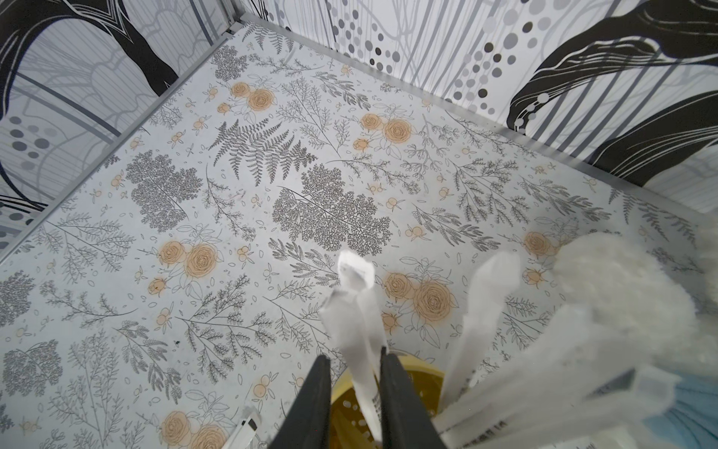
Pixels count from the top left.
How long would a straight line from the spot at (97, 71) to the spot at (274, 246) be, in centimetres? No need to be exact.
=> About 37 cm.
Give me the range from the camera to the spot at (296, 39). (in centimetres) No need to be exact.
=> About 45 cm.
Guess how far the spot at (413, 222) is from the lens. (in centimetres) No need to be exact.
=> About 31 cm.
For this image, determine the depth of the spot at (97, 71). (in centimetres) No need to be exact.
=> About 37 cm.
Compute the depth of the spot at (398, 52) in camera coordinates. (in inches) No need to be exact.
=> About 15 in.
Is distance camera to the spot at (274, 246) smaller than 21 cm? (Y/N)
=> N.
